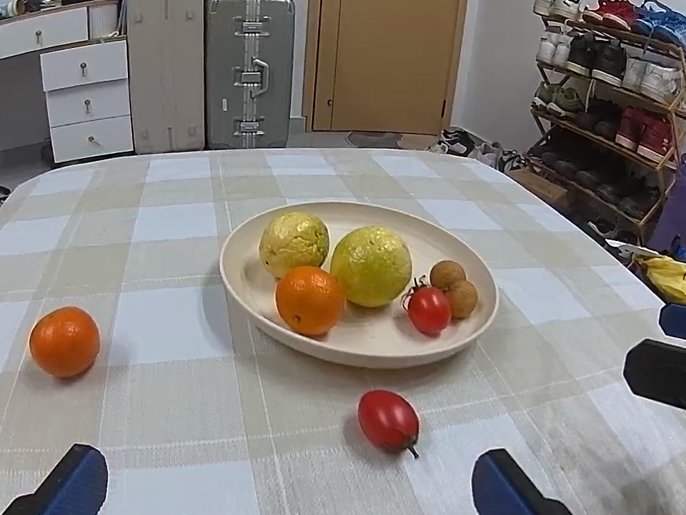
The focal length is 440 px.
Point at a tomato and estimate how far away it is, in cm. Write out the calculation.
Position in the image: (389, 423)
Edge pixels: (357, 412), (419, 429)
Size in the image = sqrt((419 - 357)^2 + (429 - 412)^2) = 64 px
True size: about 3.2 cm
Depth = focal length * true size / size in the image = 440 * 3.2 / 64 = 22.0 cm
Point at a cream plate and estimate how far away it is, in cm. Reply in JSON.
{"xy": [377, 339], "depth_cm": 27.0}
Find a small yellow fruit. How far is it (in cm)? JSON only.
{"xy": [444, 274], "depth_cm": 30.4}
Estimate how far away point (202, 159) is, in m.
0.54
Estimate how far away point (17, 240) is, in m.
0.35
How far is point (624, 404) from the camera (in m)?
0.24
